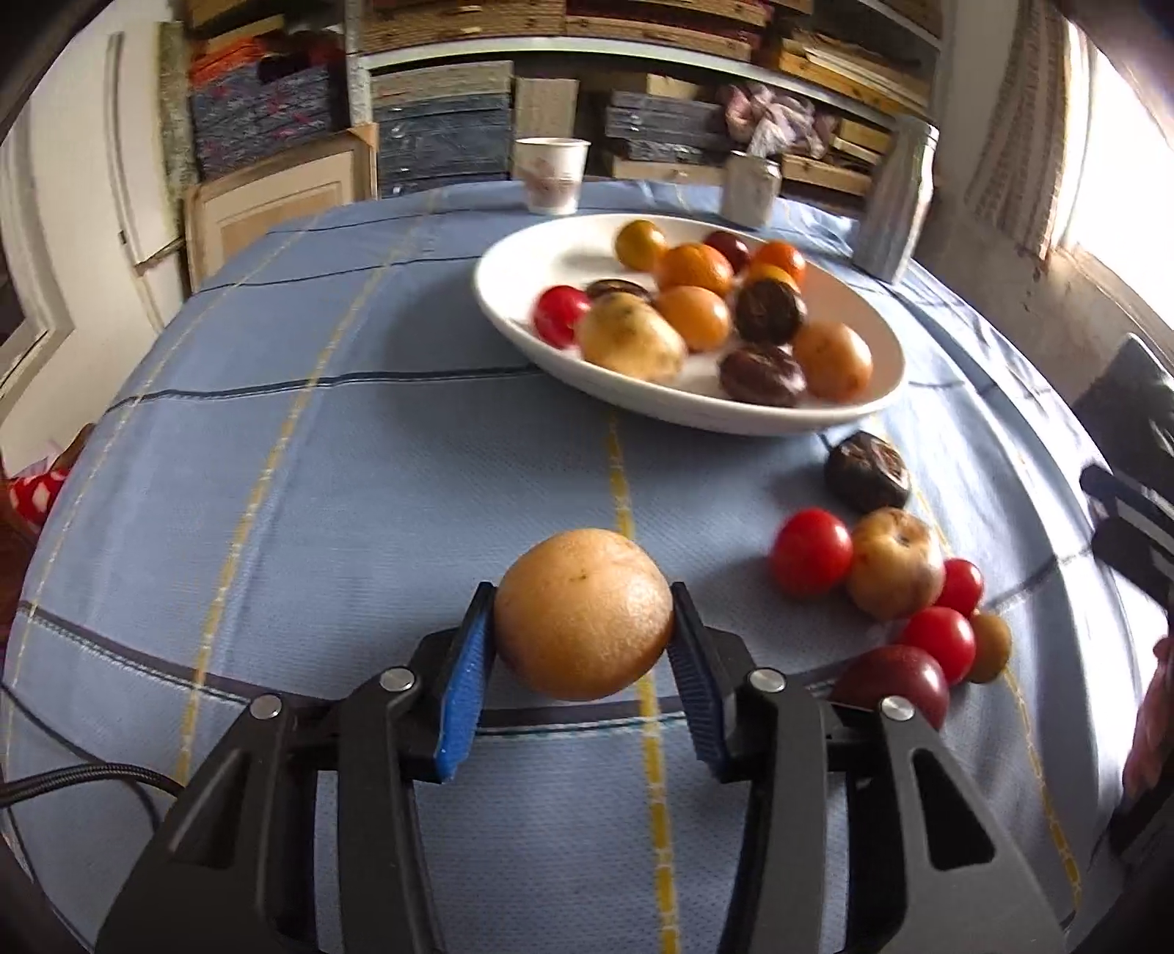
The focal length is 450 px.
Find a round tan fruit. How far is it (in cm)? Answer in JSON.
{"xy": [585, 604], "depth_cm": 9.7}
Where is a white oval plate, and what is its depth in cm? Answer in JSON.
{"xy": [540, 256], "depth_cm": 27.2}
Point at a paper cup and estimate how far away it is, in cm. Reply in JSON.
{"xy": [552, 164], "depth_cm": 37.0}
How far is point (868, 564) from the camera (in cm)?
12.8
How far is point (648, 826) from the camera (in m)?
0.097
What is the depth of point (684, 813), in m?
0.099
